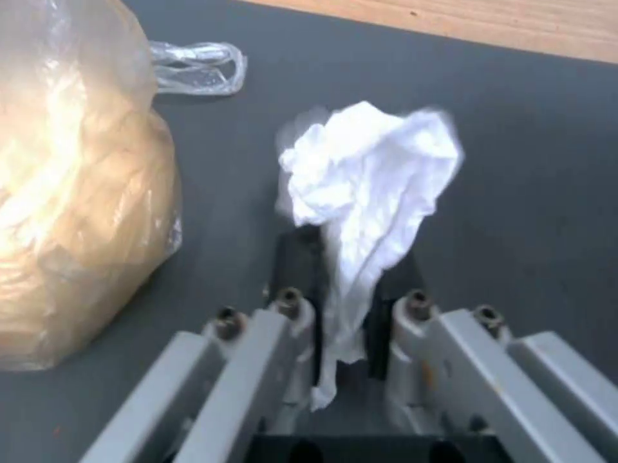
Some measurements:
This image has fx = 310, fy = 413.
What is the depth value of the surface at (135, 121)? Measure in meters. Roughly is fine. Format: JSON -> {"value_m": 0.10}
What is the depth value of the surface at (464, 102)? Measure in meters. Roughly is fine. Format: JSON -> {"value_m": 0.17}
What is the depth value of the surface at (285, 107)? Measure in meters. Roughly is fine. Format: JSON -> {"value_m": 0.16}
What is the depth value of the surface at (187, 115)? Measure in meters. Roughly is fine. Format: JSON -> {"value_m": 0.15}
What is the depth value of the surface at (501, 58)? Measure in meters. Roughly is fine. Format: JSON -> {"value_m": 0.19}
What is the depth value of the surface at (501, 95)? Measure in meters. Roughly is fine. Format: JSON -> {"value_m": 0.18}
